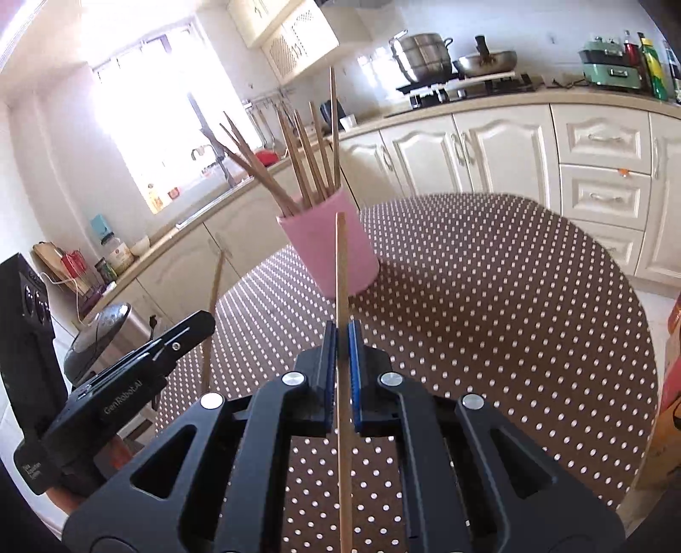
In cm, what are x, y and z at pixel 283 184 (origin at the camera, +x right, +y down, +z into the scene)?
(-31.2, -41.8, 134.4)

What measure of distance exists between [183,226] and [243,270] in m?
0.385

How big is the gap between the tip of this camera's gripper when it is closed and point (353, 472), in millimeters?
106

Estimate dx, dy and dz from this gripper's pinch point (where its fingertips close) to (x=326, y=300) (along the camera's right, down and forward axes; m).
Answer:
(-0.019, 0.009, 0.181)

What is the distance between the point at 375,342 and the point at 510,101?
0.942m

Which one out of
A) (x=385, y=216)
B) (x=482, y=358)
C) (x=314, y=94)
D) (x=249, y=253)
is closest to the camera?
(x=482, y=358)

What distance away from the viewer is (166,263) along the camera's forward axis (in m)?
1.028

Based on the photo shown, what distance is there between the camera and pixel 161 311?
40.91 inches

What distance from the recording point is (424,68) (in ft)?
3.131

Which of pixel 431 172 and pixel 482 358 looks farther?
pixel 431 172

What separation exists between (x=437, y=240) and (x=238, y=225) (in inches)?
44.30

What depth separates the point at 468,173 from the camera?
989 millimetres

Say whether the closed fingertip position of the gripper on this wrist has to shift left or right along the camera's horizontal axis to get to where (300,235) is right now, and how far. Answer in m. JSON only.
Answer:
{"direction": "left", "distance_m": 0.043}

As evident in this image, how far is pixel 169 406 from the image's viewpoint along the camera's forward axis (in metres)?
0.251

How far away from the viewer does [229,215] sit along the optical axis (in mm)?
1190

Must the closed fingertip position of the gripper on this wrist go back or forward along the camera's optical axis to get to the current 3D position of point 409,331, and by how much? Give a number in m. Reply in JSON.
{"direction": "forward", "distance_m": 0.092}

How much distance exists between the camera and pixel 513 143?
746mm

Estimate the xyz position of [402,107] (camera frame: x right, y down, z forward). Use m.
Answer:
(0.409, -1.038, 1.514)

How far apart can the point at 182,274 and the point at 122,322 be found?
571mm

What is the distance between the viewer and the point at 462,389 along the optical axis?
6.12 inches

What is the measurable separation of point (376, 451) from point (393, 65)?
1.904 metres

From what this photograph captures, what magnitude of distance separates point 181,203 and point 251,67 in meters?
1.200

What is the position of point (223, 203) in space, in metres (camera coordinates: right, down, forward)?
(-0.572, -0.287, 1.160)

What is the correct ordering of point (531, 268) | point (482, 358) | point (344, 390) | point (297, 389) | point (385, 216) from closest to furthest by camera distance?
1. point (297, 389)
2. point (344, 390)
3. point (482, 358)
4. point (531, 268)
5. point (385, 216)

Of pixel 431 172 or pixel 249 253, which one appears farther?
pixel 249 253

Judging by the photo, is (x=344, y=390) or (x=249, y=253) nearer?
(x=344, y=390)

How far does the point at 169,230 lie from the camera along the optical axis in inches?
57.60
